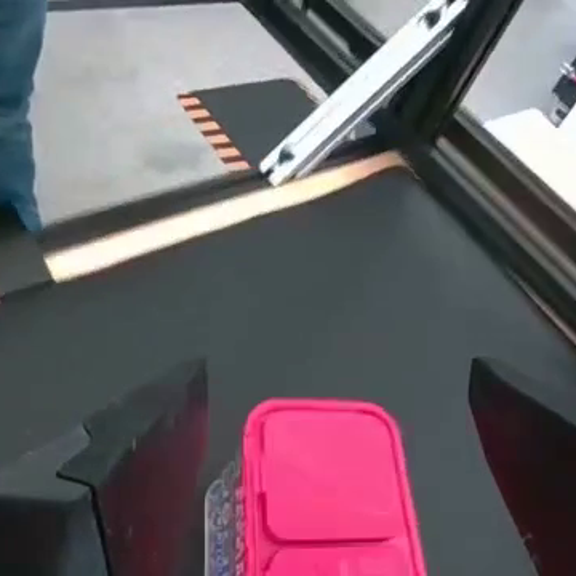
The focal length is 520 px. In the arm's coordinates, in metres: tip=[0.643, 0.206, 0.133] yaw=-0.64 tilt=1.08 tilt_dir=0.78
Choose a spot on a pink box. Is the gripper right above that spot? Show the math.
Pink box: pixel (319, 479)
Spot straight below the gripper: (287, 452)
Gap right in the picture ≈ 0.010 m
Gap up in the picture ≈ -0.006 m
Picture right, in the arm's axes = (cos(yaw), sin(yaw)) = (cos(-0.64), sin(-0.64)) = (0.802, -0.597)
Picture up, in the arm's axes = (-sin(yaw), cos(yaw)) = (0.597, 0.802)
Move = gap right × picture right + gap up × picture up = 0.010 × (0.802, -0.597) + (-0.006) × (0.597, 0.802) = (0.004, -0.011) m
New position = tip + move = (0.643, 0.206) + (0.004, -0.011) = (0.647, 0.195) m
Distance to move = √(0.004² + (-0.011)²) = 0.012 m
Lined up (within 0.02 m)? 0.012 < 0.02, so yes
